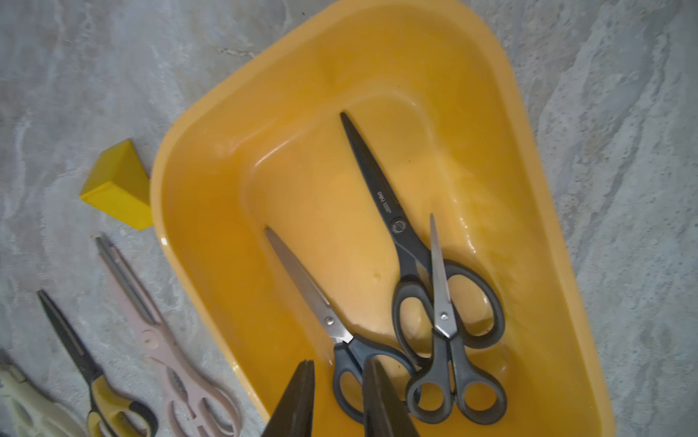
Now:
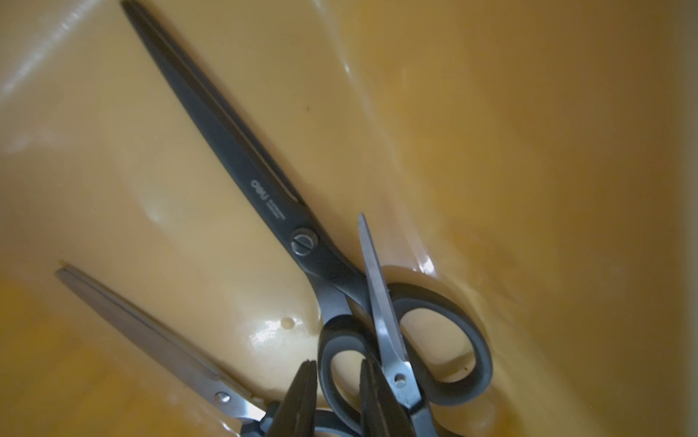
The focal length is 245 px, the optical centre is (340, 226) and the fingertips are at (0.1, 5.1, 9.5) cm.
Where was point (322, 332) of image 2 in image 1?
[398, 282]
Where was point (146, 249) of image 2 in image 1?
[312, 224]
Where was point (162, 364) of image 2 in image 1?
[300, 292]
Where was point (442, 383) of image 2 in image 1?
[472, 335]
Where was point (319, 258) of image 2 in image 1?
[405, 236]
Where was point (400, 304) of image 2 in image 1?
[449, 269]
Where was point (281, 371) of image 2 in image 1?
[366, 312]
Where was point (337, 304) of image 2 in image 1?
[413, 266]
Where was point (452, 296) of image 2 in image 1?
[480, 272]
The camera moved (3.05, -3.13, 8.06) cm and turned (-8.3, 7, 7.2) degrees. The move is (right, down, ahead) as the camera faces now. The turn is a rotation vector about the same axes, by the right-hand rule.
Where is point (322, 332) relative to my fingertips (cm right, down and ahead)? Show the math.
Match in image 1: (398, 282)
Lens distortion: small
With the camera's turn undone = (398, 282) rotated by (8.3, -7, -7.2) degrees = (370, 239)
Shift in y = 239 - 332 = -93 px
Pixels from centre = 239 - 226 = 13 px
Depth = (focal length * move down - pixels from centre * move ahead) / shift = (245 * (-3.13) - 13 * 8.06) / (-93) = (-766.85 - 104.78) / (-93) = -871.63 / (-93) = 9.4 cm
Right of the camera ~ -0.7 cm
Down from the camera ~ 3.8 cm
Offset = (right, down, depth) - fingertips = (-0.7, 3.8, 9.4) - (0.1, 5.1, 9.5) = (-0.8, -1.3, -0.1) cm
Between the fingers? maybe
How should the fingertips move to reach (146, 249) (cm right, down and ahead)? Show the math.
Match in image 1: (312, 224)
Lens distortion: small
With the camera's turn undone = (312, 224) rotated by (8.3, -7, -7.2) degrees = (278, 193)
Shift in x = 278 - 146 = 132 px
Pixels from centre = 278 - 340 = -62 px
Depth = (focal length * move right - pixels from centre * move ahead) / shift = (245 * 3.05 - (-62) * 8.06) / 132 = (747.25 - (-499.72)) / 132 = 1246.97 / 132 = 9.4 cm
Right of the camera = (x - centre x) * depth / focal length = (146 - 340) * 9.4 / 245 = -7.4 cm
Down from the camera = (y - centre y) * depth / focal length = (249 - 226) * 9.4 / 245 = 0.9 cm
Offset = (right, down, depth) - fingertips = (-7.4, 0.9, 9.4) - (0.1, 5.1, 9.5) = (-7.5, -4.2, -0.1) cm
Between the fingers? no
